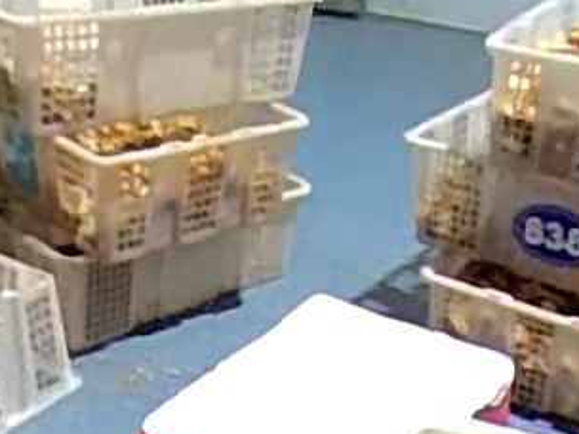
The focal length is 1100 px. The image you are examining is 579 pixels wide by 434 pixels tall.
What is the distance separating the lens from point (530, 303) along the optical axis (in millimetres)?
1385

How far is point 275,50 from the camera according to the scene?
4.704 ft

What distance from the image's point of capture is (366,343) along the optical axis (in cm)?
100.0

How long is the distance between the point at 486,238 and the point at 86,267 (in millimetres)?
516

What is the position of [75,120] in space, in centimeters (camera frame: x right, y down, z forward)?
(-25.4, -11.4, 131.5)

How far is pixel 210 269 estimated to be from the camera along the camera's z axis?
1.533 metres

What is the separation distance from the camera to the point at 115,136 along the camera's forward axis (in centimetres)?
149.1

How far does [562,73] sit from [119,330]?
661mm

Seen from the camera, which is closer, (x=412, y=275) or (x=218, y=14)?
(x=218, y=14)

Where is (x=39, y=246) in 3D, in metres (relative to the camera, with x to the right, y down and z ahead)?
(-0.320, 0.038, 1.415)

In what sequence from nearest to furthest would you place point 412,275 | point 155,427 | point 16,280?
point 155,427, point 16,280, point 412,275

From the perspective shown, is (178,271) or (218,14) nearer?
(218,14)

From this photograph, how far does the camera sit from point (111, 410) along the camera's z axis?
1369mm

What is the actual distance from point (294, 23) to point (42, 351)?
51.9 centimetres

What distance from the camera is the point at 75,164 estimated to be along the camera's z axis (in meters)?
1.321

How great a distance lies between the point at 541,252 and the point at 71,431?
0.622 m

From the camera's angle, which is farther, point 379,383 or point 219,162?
point 219,162

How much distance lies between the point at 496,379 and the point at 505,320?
0.421 metres

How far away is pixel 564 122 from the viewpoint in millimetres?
1279

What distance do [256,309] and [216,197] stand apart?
0.268 meters

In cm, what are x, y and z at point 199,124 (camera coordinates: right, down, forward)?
(-12.1, -12.4, 148.2)

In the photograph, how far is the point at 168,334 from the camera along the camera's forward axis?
1508mm

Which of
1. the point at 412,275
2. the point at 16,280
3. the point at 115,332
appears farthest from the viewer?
the point at 412,275
